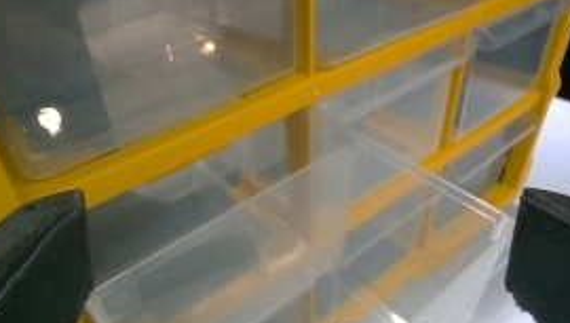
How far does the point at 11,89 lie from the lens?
12.3 centimetres

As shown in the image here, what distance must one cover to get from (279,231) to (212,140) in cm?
4.9

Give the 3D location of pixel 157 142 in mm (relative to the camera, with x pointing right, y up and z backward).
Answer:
(-45, 7, -158)

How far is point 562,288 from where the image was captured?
0.084 meters

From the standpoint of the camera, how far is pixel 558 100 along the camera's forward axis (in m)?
0.593

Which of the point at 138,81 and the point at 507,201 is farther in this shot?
the point at 507,201

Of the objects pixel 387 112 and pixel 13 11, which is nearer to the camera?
pixel 13 11

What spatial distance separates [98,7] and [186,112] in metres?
0.048

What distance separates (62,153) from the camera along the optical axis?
0.462 ft

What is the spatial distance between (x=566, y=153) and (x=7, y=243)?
555 millimetres

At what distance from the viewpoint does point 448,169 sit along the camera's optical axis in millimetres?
321

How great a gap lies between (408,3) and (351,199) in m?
0.094

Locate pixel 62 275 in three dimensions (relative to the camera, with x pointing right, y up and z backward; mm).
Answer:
(-40, -20, -78)

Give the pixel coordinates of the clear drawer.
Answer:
[393,243]

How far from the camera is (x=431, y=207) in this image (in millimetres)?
177

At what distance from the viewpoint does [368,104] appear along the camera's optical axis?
0.729ft

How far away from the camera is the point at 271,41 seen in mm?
180

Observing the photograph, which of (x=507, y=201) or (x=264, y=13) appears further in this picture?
(x=507, y=201)
